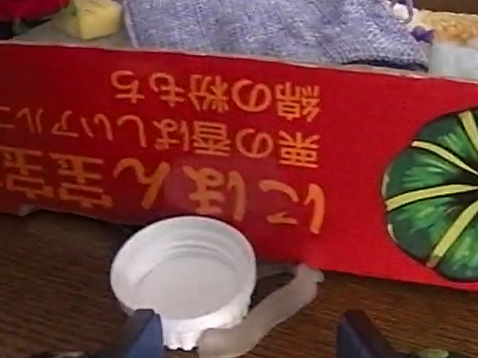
Hit the red cardboard box near (361, 170) sideways toward the farthest side edge of the frame. Which way is that, left or right?
Answer: Left
Assuming grippers parked at each side edge of the image and the closer one picks things up, will the left gripper pick up the red cardboard box near (361, 170)?
Answer: No
